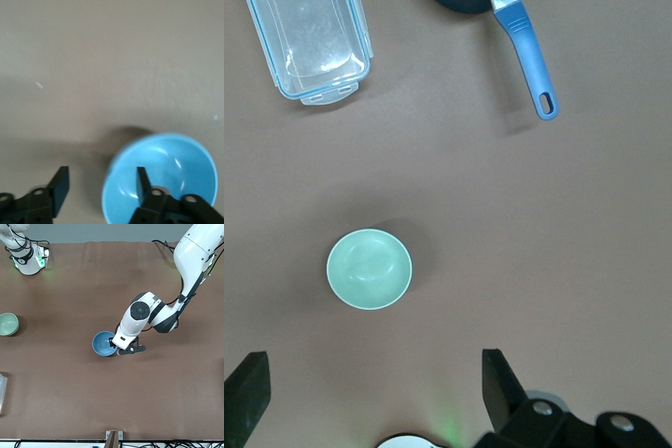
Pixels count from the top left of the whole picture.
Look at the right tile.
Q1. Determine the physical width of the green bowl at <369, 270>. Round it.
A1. 14cm

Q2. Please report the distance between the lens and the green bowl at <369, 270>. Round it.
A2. 61cm

